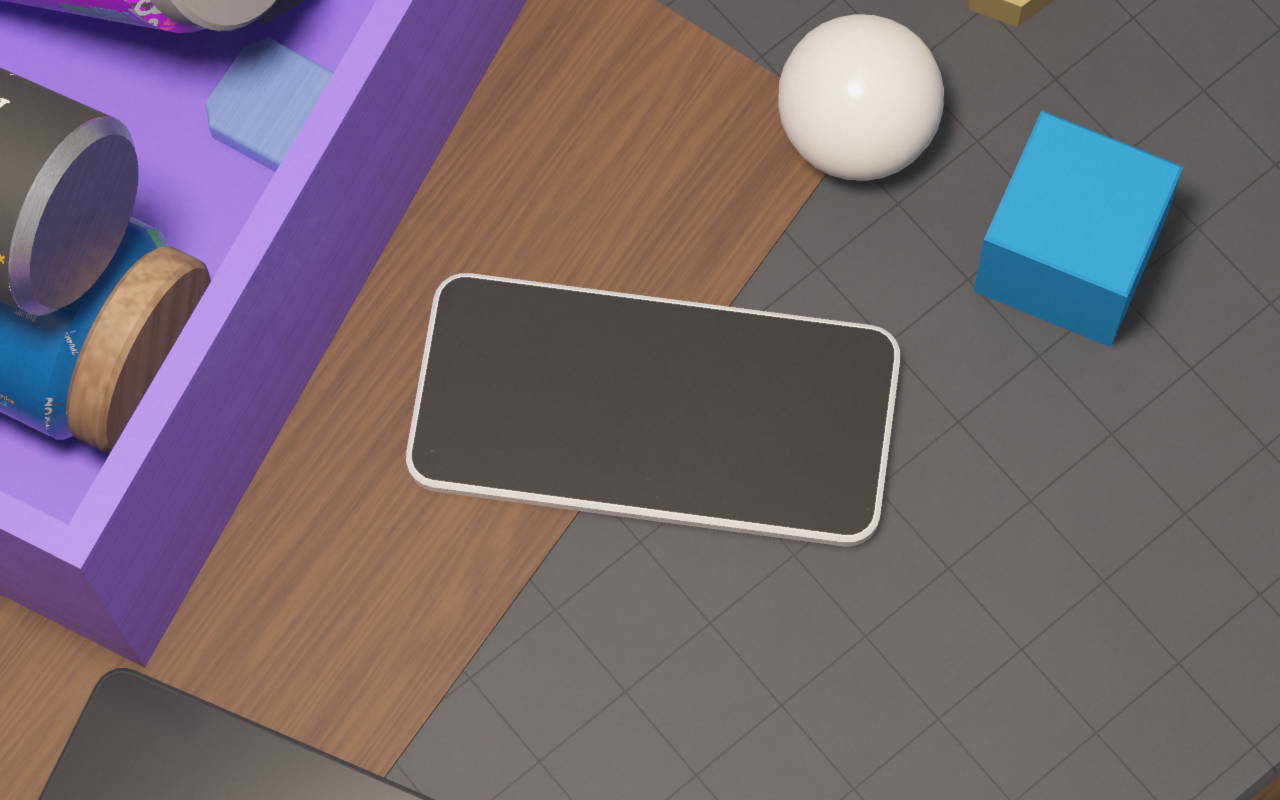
Q: Find the distance between the block @ (1076, 228) and the camera. Answer in cm.
A: That's 111.4cm.
Q: Find the distance between the phone @ (655, 409) and the camera. Answer in cm.
A: That's 113.9cm.
Q: Find the distance between point (574, 293) and the camera. Answer in cm.
A: That's 115.4cm.
Q: Find the distance between the plug @ (265, 101) and the camera. Answer in cm.
A: That's 117.0cm.
Q: Find the distance between the ball @ (860, 97) and the camera. Answer in cm.
A: That's 112.5cm.
Q: Find the distance between point (192, 242) and the camera. Answer in cm.
A: That's 116.8cm.
